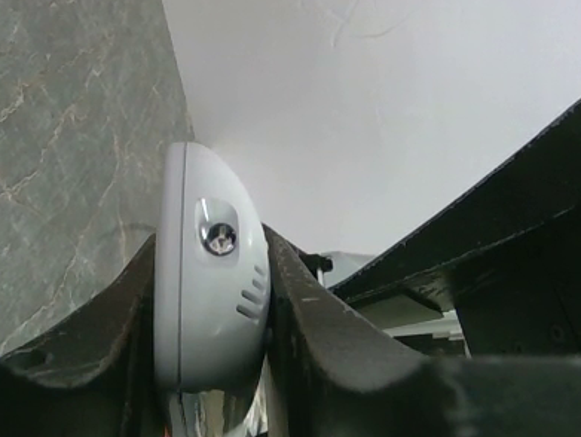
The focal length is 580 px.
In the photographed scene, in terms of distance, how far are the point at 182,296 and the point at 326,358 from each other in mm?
25

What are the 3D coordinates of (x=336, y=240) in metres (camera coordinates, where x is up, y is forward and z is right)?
(-0.029, 0.846, 0.063)

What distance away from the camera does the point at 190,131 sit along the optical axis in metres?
0.70

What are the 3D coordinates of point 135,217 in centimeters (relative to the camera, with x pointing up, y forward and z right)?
(0.1, 48.9, -13.2)

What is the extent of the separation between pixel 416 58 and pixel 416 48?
1.3cm

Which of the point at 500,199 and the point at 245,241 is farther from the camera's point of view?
the point at 500,199

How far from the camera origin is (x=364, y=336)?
88 millimetres

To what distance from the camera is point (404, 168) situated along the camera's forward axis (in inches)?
30.99

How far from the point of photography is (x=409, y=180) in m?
0.80

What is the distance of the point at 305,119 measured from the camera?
75.4cm

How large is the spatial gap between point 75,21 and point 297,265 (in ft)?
1.20

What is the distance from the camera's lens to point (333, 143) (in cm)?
77.0

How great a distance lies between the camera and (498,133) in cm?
75.9

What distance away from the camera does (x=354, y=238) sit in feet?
2.77

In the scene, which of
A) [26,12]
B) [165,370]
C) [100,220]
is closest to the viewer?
[165,370]

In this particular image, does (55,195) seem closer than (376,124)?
Yes

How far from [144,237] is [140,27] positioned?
0.710 feet

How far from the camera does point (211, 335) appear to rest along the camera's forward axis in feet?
0.29

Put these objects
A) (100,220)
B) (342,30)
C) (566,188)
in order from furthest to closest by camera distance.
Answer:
(342,30) → (100,220) → (566,188)

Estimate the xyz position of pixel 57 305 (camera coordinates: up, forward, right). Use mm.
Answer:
(-53, 345, -142)

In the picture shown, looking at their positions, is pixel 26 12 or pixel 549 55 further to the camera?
pixel 549 55

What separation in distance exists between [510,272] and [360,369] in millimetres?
115

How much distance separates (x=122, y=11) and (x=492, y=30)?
43.3 cm
